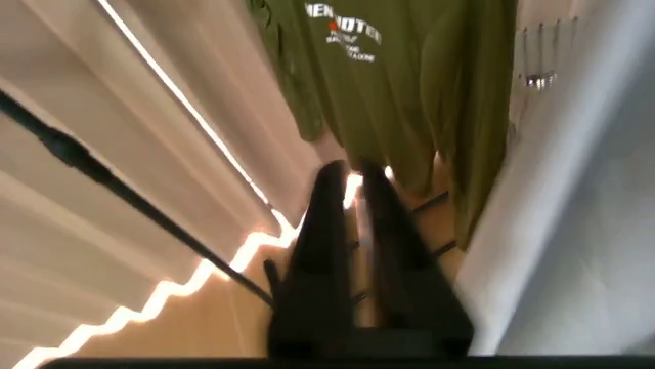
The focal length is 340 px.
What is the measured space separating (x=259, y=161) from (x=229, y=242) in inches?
13.41

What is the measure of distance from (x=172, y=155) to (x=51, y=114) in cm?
26.8

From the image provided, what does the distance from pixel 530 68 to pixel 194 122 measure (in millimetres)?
895

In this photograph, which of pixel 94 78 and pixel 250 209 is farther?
pixel 250 209

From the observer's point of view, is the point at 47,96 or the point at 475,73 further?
the point at 47,96

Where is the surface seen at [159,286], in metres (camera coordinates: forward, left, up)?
(1.208, 0.608, -0.372)

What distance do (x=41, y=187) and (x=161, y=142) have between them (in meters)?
0.29

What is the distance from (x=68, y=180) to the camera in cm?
80.8

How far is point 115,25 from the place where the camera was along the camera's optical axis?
2.086 feet

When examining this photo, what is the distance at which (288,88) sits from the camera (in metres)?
0.70

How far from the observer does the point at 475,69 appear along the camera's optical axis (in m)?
0.45

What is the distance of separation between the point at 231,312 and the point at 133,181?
536mm

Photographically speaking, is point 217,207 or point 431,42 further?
point 217,207

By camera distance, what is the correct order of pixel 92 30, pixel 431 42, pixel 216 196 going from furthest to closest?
1. pixel 216 196
2. pixel 92 30
3. pixel 431 42

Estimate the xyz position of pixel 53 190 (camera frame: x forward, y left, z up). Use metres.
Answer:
(0.809, 0.670, -0.012)

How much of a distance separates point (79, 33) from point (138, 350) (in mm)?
1002

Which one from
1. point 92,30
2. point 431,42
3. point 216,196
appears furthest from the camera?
point 216,196

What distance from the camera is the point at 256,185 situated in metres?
1.05

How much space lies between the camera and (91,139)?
2.439 ft

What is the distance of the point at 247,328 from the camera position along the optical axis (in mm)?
1058

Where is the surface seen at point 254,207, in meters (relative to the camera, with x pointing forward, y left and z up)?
(1.104, 0.234, -0.074)

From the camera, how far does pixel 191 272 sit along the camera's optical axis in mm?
1220

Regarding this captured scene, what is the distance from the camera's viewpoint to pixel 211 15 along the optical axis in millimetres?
694
